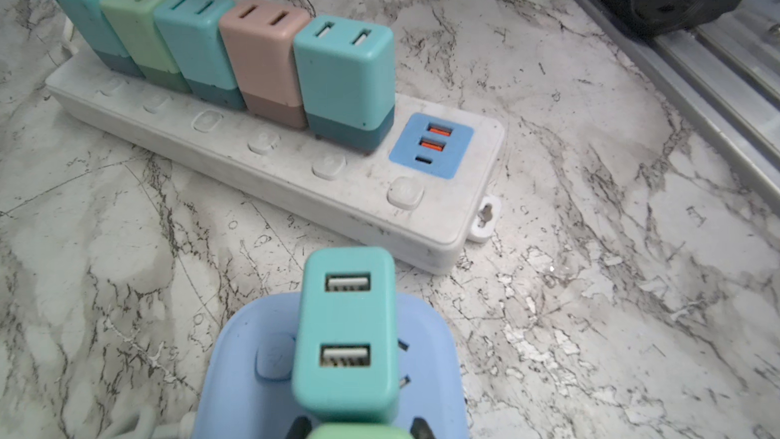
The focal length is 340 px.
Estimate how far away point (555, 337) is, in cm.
14.6
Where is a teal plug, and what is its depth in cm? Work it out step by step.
Pixel: (344, 362)
Edges: (297, 331), (396, 335)
Size in the image = sqrt((396 - 297)^2 + (335 - 331)^2) = 99 px
Physical size: about 2.3 cm
Distance = focal length * physical size / size in the image = 340 * 2.3 / 99 = 7.9 cm
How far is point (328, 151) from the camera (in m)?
0.17
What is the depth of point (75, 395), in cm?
15.2
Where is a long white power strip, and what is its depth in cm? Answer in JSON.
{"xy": [404, 210], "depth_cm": 14.7}
